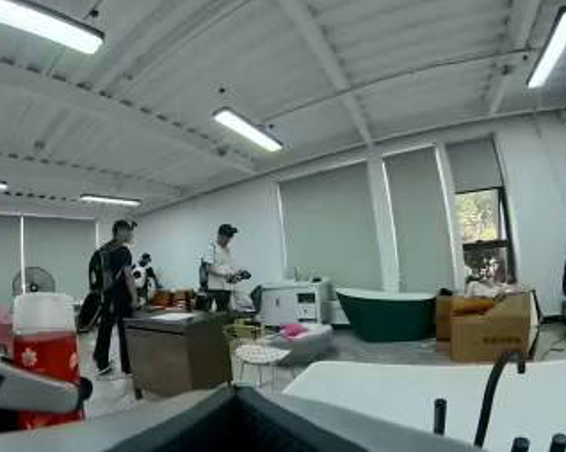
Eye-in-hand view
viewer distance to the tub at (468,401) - 3.0 feet
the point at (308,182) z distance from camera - 14.2 feet
